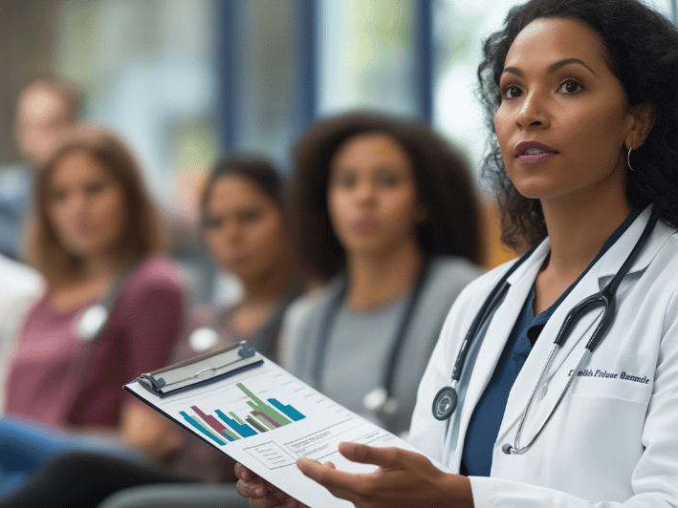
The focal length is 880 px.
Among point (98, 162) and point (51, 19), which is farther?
point (51, 19)

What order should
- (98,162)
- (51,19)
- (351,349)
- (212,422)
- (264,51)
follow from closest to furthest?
(212,422), (351,349), (98,162), (264,51), (51,19)

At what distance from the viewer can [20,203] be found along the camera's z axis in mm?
5275

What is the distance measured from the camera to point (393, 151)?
2761 mm

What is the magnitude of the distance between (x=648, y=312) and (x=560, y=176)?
247mm

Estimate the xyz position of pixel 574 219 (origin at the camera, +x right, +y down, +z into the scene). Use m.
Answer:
(0.39, -0.06, 1.48)

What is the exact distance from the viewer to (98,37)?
6605 mm

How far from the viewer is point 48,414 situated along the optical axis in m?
3.13

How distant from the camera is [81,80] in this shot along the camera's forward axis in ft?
22.0

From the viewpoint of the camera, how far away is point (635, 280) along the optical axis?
139 cm

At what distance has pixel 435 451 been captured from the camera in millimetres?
1592

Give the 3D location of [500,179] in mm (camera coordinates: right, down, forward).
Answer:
(316, -147, 1733)

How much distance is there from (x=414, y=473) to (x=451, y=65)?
11.5 feet

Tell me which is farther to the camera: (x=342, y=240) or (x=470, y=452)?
(x=342, y=240)

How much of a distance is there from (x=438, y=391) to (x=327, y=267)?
1412 millimetres

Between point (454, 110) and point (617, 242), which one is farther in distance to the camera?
point (454, 110)

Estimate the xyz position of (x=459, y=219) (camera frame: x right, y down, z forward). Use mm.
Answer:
(386, -112, 2839)

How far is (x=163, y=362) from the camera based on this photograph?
3.04m

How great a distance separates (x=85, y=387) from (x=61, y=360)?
16 centimetres

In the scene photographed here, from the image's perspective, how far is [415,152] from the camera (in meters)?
2.79

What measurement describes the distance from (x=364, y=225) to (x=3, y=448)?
128cm

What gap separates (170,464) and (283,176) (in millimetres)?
1106

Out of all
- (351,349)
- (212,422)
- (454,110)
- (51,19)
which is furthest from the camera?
(51,19)
